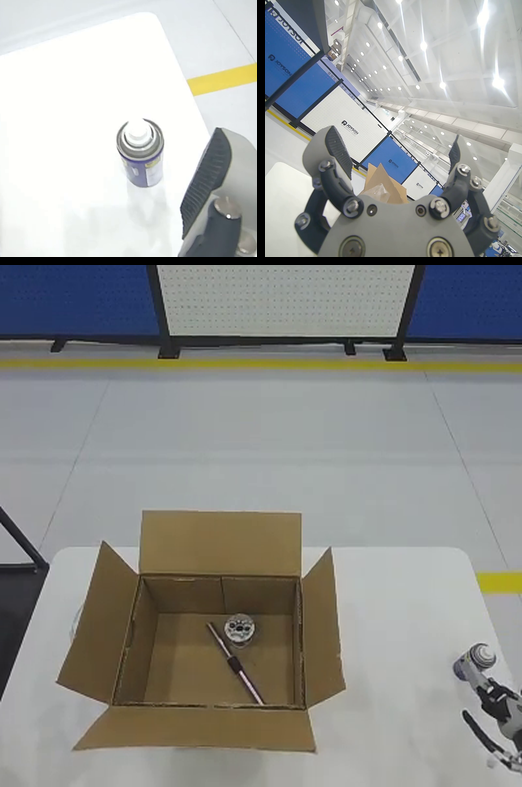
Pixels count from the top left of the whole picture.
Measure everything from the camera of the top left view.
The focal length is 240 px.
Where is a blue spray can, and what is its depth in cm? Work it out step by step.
Pixel: (141, 157)
Edges: (118, 153), (162, 153)
Size in the image = 162 − 118 = 44 px
True size ≈ 4.1 cm
Distance = focal length × true size / size in the image = 240 × 4.1 / 44 = 22.4 cm
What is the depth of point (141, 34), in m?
0.41
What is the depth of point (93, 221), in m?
0.29
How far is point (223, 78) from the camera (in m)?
1.04
